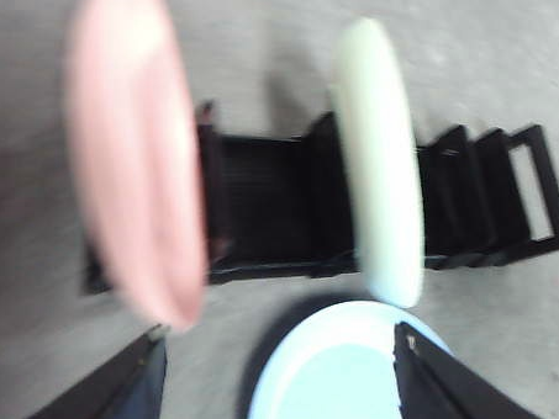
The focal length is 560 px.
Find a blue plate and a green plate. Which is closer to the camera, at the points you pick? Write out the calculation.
Blue plate: pixel (333, 406), depth ≈ 41.8 cm
Green plate: pixel (381, 152), depth ≈ 31.0 cm
Compare the depths: 31.0 < 41.8
Answer: green plate
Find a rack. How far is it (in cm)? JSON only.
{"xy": [260, 201], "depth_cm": 44.4}
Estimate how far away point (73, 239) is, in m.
0.378
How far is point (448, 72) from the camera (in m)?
0.609
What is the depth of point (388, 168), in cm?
30.9
